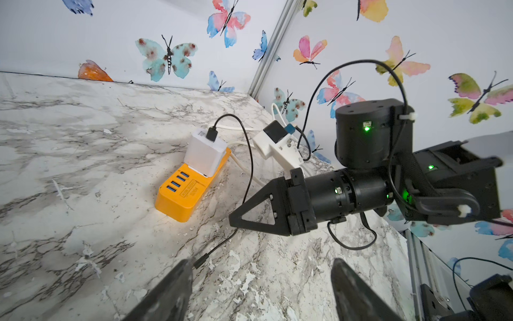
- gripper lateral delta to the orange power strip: Left 10.4 cm.
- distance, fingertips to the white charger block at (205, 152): 19.3 cm.
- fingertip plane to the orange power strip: 14.1 cm.
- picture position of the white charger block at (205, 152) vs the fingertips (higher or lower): Higher.
